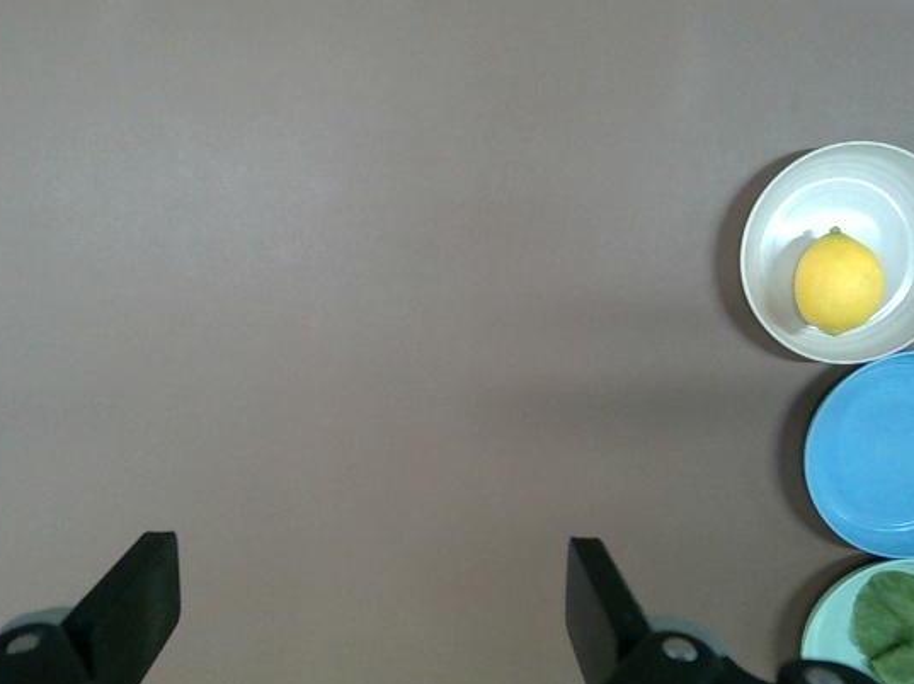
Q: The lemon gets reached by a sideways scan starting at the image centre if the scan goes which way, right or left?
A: right
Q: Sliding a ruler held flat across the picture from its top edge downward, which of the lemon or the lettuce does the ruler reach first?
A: the lemon
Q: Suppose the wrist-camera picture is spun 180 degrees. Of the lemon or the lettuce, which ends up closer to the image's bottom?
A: the lemon
